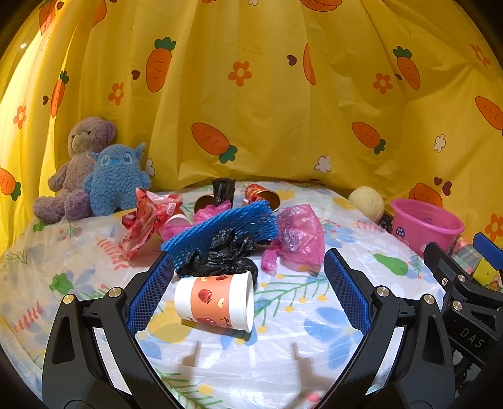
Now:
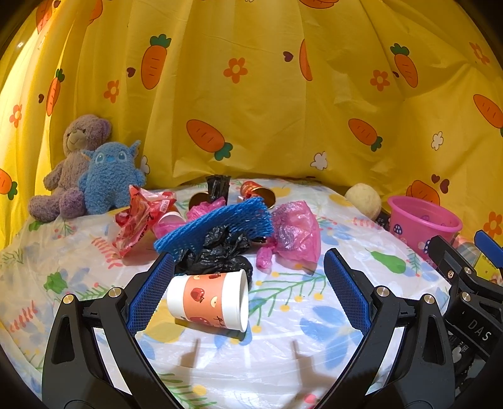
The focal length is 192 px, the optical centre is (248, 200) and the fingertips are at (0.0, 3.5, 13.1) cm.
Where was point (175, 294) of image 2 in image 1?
[183, 295]
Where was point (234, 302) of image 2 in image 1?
[240, 303]
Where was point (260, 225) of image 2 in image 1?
[265, 228]
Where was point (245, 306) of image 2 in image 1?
[250, 307]
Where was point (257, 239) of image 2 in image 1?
[262, 241]
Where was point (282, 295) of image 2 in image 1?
[287, 297]
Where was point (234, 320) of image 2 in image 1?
[241, 320]
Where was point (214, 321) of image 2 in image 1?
[221, 322]
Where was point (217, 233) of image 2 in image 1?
[223, 235]
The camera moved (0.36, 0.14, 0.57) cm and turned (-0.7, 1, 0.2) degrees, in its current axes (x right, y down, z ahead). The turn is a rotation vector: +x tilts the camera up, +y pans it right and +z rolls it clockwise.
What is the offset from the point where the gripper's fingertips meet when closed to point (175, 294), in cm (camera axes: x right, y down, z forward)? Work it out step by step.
In image 1: (183, 295)
Lens distortion: too large to triangulate
Depth ≈ 17.0 cm
Right of the camera ≈ -7.5 cm
Down from the camera ≈ 9.7 cm
Offset = (right, down, depth) - fingertips = (-7.5, 9.7, 17.0) - (0.0, 3.5, 13.1) = (-7.5, 6.2, 3.9) cm
Between the fingers? no
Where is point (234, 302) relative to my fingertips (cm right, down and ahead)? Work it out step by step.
In image 1: (240, 303)
Lens distortion: too large to triangulate
Depth ≈ 15.7 cm
Right of the camera ≈ -1.4 cm
Down from the camera ≈ 9.3 cm
Offset = (right, down, depth) - fingertips = (-1.4, 9.3, 15.7) - (0.0, 3.5, 13.1) = (-1.4, 5.8, 2.6) cm
Between the fingers? no
